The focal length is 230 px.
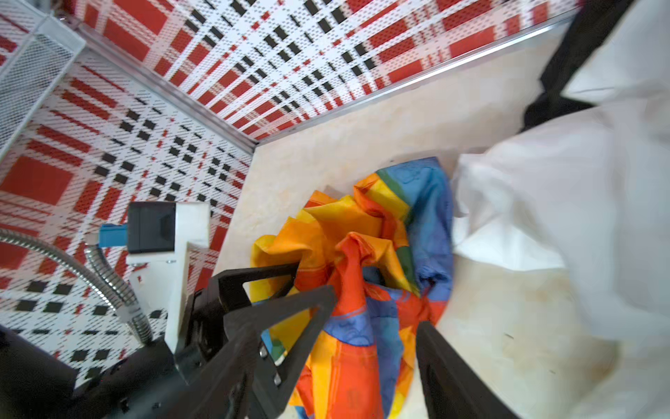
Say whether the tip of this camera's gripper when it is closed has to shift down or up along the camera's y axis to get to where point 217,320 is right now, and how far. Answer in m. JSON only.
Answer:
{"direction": "down", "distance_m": 0.028}

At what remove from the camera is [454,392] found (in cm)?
6.7

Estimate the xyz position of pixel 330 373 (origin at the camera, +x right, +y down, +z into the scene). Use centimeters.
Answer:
(-0.6, 11.5, 17.1)

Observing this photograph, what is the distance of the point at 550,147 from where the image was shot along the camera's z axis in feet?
0.398

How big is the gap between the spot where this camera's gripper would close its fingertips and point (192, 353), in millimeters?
101

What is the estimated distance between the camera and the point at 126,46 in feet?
1.670

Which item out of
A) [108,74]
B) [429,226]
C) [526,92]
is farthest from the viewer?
[108,74]

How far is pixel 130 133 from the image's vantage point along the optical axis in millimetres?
549

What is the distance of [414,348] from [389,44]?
445 mm

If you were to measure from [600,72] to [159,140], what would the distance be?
2.525 feet

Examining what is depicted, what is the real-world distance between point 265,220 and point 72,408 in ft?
1.384

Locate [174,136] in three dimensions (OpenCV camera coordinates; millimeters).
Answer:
(-437, -169, 623)

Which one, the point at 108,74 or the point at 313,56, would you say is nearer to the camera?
the point at 313,56

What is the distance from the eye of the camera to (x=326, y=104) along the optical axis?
57.9cm

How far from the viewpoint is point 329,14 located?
390 mm

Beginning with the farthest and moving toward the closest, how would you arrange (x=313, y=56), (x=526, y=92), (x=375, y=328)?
(x=313, y=56)
(x=526, y=92)
(x=375, y=328)

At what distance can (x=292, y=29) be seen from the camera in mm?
422

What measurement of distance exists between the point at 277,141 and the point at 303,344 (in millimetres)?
566

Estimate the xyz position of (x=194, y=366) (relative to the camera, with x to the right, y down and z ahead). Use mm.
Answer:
(-84, 88, 136)

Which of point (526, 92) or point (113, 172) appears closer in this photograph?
point (526, 92)

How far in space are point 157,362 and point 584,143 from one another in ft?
0.876

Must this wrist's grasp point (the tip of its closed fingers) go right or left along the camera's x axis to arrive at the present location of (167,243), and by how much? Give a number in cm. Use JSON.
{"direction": "left", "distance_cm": 10.8}

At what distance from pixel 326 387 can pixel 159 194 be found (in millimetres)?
628

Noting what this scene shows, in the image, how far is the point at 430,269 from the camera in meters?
0.242

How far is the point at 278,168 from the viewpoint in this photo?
0.595m

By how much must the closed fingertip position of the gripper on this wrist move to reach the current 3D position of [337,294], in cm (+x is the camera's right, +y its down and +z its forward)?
(0.0, 1.8, 9.5)

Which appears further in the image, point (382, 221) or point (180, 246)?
point (382, 221)
